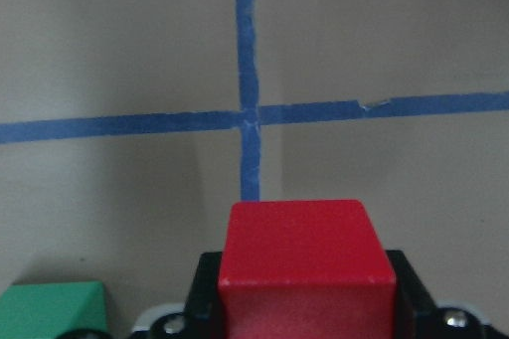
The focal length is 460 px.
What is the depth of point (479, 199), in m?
0.242
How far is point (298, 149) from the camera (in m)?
0.234
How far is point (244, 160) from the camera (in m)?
0.234
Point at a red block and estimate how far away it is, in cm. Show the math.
Pixel: (308, 278)
Opposite edges: (220, 273), (394, 273)
Size in pixels = 394 - 220 = 174 px
True size ≈ 5.0 cm
Depth = focal length × true size / size in pixels = 460 × 5.0 / 174 = 13.2 cm
